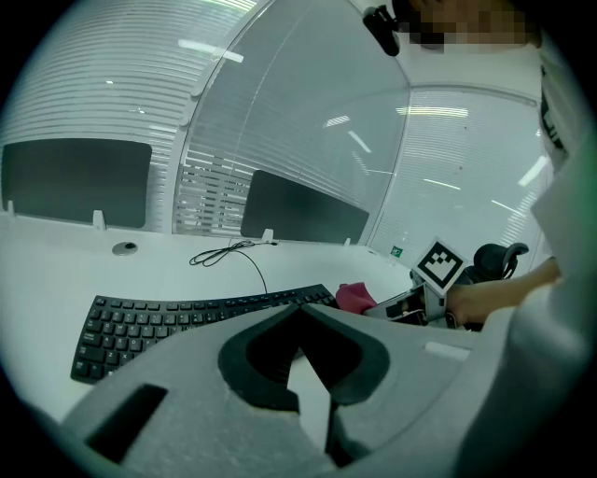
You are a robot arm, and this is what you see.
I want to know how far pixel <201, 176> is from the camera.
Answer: 37.1 cm.
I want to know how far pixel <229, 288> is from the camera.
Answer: 26.4 cm.
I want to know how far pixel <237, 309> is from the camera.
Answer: 19.7 cm.
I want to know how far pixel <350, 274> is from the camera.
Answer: 49.7 cm.
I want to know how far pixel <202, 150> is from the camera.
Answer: 34.4 cm.
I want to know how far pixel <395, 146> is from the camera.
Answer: 88.1 cm.
